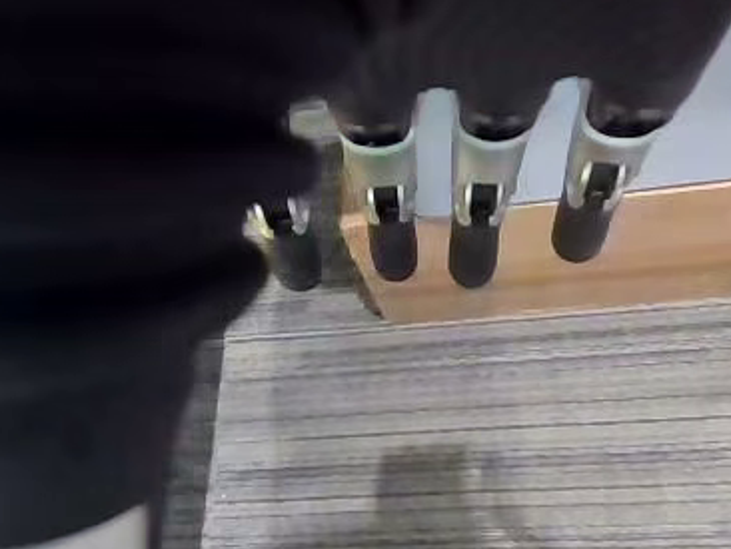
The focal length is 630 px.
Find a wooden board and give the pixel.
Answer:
(718, 234)

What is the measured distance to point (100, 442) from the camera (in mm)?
57

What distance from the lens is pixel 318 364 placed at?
2.109 ft

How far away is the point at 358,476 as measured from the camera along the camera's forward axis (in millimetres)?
580

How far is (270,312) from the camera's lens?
26.85 inches

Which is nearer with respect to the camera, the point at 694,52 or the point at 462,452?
the point at 694,52

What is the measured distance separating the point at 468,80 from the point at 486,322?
52.3cm

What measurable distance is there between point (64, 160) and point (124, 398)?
21mm

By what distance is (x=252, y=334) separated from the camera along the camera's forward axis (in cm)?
67.5

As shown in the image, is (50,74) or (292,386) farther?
(292,386)

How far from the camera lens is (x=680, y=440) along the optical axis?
0.545 m

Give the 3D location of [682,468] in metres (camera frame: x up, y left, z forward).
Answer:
(-0.172, -0.283, 0.535)

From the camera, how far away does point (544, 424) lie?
1.853 ft

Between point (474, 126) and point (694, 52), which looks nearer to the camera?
point (694, 52)

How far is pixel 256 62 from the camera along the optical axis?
5.9 centimetres

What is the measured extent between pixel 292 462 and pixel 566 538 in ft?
0.870

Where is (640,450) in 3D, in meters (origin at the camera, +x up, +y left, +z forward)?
(-0.159, -0.249, 0.546)

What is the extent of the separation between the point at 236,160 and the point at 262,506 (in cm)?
58.5
